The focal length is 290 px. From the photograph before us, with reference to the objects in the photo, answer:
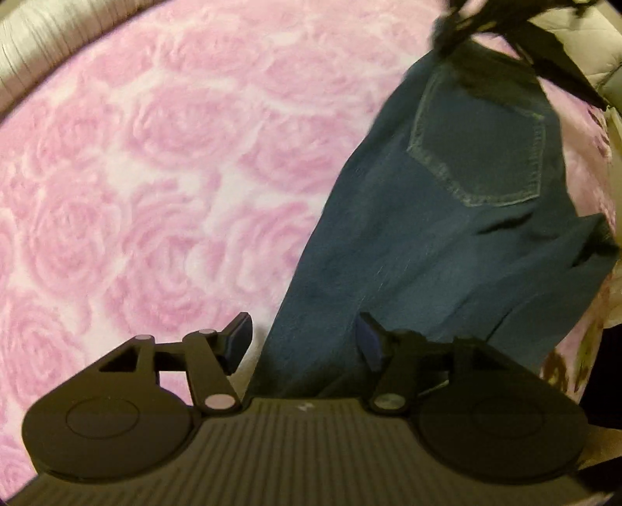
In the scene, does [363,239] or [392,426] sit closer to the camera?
[392,426]

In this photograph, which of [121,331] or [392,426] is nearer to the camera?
[392,426]

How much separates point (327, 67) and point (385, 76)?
2.64 inches

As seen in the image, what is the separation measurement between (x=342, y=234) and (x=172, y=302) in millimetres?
135

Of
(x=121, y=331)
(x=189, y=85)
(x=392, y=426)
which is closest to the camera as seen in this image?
(x=392, y=426)

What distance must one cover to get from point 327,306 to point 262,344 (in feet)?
0.174

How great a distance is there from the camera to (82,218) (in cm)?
20.0

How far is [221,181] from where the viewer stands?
21.8 centimetres

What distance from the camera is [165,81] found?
24.6 cm

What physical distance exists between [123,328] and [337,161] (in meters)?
0.218

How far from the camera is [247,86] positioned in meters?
0.250

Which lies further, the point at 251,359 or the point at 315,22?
the point at 315,22

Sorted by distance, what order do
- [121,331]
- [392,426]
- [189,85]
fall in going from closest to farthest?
1. [392,426]
2. [121,331]
3. [189,85]

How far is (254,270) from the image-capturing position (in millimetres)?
203

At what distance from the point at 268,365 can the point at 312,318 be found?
0.045m

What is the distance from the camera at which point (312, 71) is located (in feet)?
0.866

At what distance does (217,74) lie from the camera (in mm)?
253

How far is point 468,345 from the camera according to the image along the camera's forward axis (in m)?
0.088

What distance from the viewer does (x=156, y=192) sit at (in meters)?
0.211

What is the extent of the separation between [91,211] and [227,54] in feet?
0.744

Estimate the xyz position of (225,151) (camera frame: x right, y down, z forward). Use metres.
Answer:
(-0.072, -0.090, 0.226)

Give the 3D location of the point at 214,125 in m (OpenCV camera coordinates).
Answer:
(-0.087, -0.120, 0.233)

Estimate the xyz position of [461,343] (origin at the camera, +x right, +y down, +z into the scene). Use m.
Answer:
(0.055, 0.031, 0.091)
